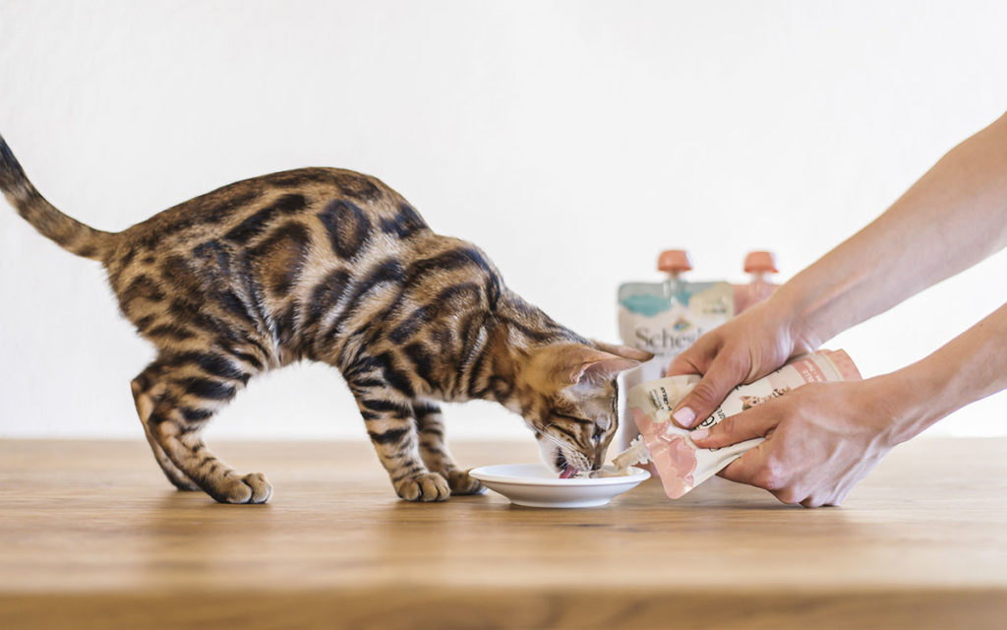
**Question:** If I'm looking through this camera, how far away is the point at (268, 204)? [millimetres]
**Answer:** 889

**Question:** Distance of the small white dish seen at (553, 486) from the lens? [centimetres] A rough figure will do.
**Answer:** 75

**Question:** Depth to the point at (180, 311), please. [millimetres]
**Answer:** 851

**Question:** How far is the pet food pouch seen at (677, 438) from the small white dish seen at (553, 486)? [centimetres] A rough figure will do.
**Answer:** 9

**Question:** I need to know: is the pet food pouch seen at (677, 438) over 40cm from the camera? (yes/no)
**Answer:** Yes.

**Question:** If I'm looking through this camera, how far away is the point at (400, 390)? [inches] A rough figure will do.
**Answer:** 35

